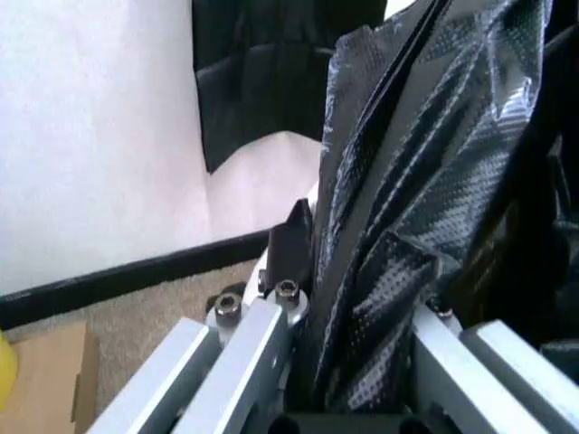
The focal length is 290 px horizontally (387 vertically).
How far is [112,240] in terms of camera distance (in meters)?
0.49

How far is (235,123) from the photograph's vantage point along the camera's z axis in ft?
1.43

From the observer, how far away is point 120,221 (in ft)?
1.57

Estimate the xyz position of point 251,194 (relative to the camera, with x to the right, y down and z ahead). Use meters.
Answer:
(-0.070, -0.037, 0.562)

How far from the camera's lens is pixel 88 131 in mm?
399

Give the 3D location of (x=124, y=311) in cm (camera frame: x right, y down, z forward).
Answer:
(-28.9, 12.0, 51.5)

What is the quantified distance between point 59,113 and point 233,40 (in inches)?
9.35

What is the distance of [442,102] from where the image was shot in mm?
77

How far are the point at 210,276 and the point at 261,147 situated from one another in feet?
0.72

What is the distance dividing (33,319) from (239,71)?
0.46 meters

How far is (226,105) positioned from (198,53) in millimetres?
70

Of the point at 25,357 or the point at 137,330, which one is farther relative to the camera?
the point at 137,330

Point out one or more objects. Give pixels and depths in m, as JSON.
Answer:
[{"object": "crinkled garbage bag", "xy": [398, 226], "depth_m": 0.074}]

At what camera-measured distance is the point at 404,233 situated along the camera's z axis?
0.07 meters

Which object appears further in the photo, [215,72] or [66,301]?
[66,301]

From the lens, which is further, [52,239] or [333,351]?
[52,239]

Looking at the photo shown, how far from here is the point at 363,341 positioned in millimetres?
78

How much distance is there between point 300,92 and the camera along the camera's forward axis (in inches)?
18.94
